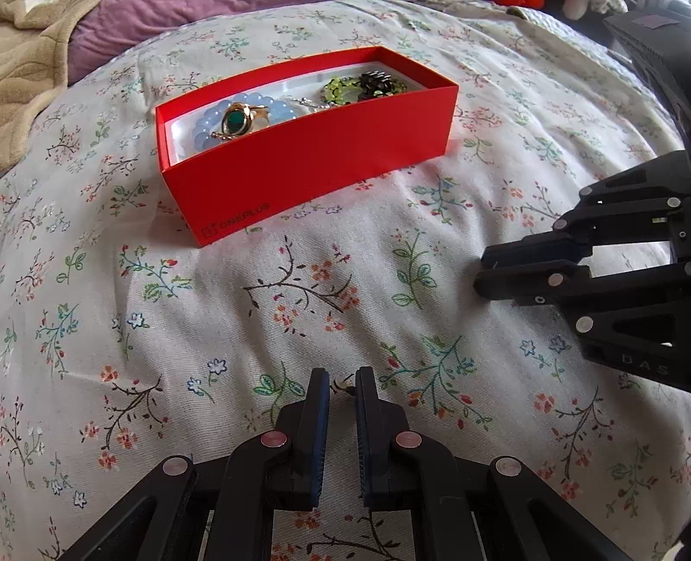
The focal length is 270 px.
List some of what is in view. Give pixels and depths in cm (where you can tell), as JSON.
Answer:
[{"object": "pale blue bead bracelet", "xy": [207, 129]}, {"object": "green bracelet", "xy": [339, 88]}, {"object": "red box", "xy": [311, 172], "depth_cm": 16.8}, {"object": "green stone", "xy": [235, 123], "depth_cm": 15.5}]

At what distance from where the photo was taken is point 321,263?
6.23 inches

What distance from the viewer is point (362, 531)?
9.5 cm

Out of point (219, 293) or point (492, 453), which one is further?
point (219, 293)

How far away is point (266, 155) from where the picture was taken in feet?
0.474

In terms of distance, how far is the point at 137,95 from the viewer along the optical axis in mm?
247

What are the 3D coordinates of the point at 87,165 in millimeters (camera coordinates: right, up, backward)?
(-244, 118, -208)

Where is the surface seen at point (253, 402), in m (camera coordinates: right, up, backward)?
(-0.039, -0.047, -0.124)

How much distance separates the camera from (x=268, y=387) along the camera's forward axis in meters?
0.128

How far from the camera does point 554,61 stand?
30.6cm

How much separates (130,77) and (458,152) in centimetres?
37.8

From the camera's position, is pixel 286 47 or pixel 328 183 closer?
pixel 328 183

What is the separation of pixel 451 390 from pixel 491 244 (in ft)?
0.286

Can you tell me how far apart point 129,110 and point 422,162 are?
1.025 ft

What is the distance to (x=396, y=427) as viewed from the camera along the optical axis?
87 millimetres

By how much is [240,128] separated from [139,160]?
12.2 centimetres

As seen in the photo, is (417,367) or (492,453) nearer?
(492,453)

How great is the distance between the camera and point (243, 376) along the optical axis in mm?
130
